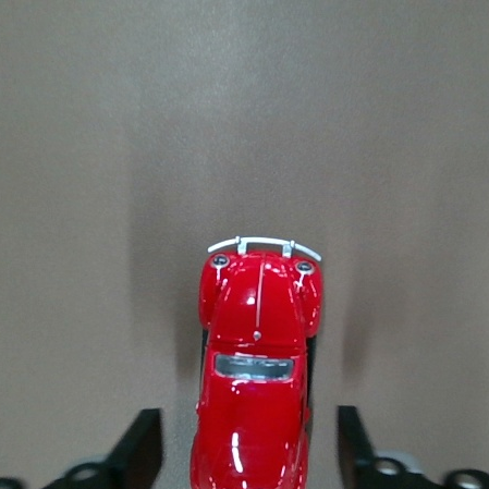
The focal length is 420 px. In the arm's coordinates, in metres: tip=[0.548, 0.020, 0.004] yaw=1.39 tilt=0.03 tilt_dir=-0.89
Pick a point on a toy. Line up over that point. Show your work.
Toy: at (253, 381)
Where the gripper would land: (250, 425)
Offset right in the picture ≈ 0.004 m
Offset up in the picture ≈ 0.029 m
Picture right, in the arm's axes = (cos(yaw), sin(yaw)) = (cos(1.39), sin(1.39)) = (0.180, 0.984)
Picture up, in the arm's axes = (-sin(yaw), cos(yaw)) = (-0.984, 0.180)
Move = offset right × picture right + offset up × picture up = 0.004 × (0.180, 0.984) + 0.029 × (-0.984, 0.180) = (-0.028, 0.009) m
New position = tip + move = (0.548, 0.020) + (-0.028, 0.009) = (0.520, 0.029) m
Distance to move = √((-0.028)² + 0.009²) = 0.029 m
Lined up before moving (within 0.02 m)? 0.029 ≥ 0.02, so no
